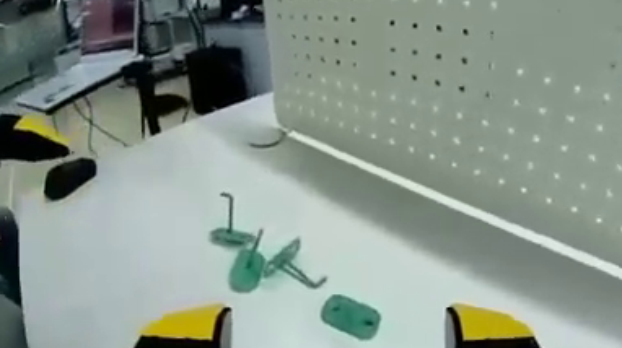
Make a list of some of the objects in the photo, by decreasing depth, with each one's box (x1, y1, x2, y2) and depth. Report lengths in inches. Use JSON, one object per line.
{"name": "computer monitor", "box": [171, 16, 195, 47], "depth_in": 174.3}
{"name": "computer monitor", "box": [145, 20, 174, 55], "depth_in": 159.8}
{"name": "black office chair", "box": [124, 60, 191, 137], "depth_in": 32.1}
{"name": "white desk", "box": [16, 52, 142, 115], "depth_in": 24.6}
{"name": "black computer mouse", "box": [44, 158, 96, 200], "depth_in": 15.0}
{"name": "green pegboard hook", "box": [210, 192, 254, 247], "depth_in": 12.2}
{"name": "green pegboard hook", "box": [264, 237, 327, 289], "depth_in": 10.8}
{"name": "green pegboard hook", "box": [230, 229, 265, 293], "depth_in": 10.8}
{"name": "green pegboard hook", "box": [321, 294, 381, 340], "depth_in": 8.8}

